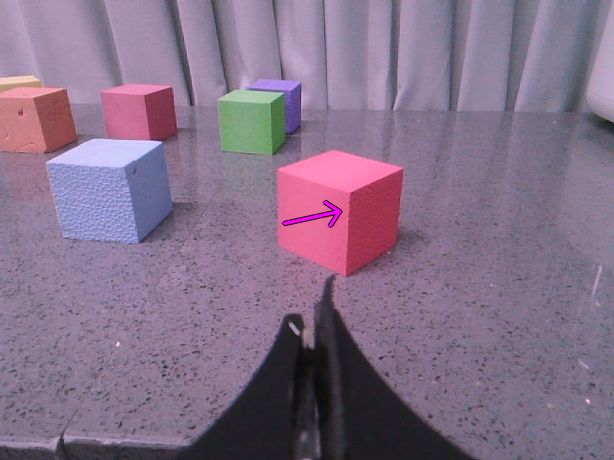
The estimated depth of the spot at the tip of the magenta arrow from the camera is 289 mm.
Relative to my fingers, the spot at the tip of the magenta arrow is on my right.
